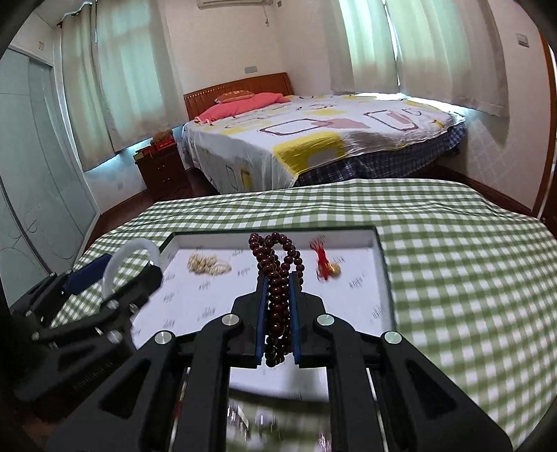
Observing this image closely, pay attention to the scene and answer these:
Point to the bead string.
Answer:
(276, 300)

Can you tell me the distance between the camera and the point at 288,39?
1.966 meters

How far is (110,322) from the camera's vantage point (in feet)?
0.255

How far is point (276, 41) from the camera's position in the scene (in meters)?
2.108

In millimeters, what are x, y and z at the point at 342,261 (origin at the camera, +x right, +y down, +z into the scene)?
(84, 46, 276)

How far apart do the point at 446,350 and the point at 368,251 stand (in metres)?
0.169

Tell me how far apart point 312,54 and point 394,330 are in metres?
2.644

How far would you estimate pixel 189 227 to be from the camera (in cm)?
42.2

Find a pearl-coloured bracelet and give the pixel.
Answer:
(208, 264)

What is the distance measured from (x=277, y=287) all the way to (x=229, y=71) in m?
2.791

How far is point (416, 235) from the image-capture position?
0.277 meters

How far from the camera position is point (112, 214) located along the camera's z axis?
2.049 meters

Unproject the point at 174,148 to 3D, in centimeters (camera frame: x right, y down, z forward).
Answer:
(-102.0, -76.0, 186.2)

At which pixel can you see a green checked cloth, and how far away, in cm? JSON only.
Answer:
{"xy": [455, 279], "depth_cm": 20.4}

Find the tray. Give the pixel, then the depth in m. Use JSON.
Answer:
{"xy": [379, 259], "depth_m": 0.242}

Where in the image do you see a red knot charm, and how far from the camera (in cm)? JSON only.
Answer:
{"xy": [326, 268], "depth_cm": 26.0}

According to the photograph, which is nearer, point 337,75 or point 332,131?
point 332,131

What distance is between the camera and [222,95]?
6.475 ft

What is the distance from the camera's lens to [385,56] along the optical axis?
1139 millimetres

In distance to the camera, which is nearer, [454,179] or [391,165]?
[391,165]

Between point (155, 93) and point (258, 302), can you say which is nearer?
point (258, 302)

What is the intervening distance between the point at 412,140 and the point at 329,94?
163.4cm
